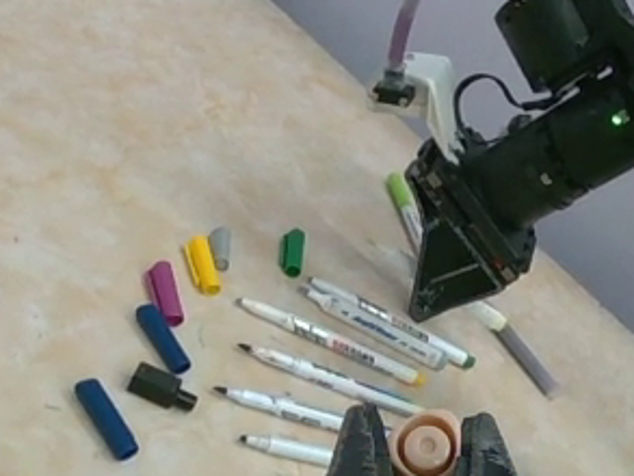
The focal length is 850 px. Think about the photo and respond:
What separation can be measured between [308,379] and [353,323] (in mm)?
73

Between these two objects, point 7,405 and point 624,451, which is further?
point 624,451

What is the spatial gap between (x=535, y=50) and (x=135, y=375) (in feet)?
0.94

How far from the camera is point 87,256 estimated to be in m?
0.49

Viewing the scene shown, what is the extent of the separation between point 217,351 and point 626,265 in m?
0.50

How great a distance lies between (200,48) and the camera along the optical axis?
2.451ft

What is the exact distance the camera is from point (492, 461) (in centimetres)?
11.1

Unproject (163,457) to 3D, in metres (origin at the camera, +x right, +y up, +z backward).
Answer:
(-0.073, -0.106, -0.409)

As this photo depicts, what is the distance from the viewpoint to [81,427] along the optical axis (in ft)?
1.31

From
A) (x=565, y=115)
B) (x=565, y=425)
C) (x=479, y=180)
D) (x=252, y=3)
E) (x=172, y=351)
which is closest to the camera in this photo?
(x=172, y=351)

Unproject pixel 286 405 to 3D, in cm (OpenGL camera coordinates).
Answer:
(-1.6, -9.2, -46.2)

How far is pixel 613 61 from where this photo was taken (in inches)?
18.87

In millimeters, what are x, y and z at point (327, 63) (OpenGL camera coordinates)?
(13, 171, -867)

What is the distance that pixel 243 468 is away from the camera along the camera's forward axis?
42.7 cm

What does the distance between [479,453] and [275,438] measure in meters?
0.34

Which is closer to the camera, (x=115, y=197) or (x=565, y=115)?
(x=565, y=115)

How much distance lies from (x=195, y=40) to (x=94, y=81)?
150 millimetres

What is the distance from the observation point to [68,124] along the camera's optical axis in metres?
0.57

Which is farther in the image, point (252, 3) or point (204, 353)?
point (252, 3)

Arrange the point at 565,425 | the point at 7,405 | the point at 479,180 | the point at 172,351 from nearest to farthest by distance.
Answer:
the point at 7,405, the point at 172,351, the point at 479,180, the point at 565,425

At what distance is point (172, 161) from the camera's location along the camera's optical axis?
0.60m

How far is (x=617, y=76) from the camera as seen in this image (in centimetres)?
47.6

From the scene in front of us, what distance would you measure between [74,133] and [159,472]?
0.26 meters
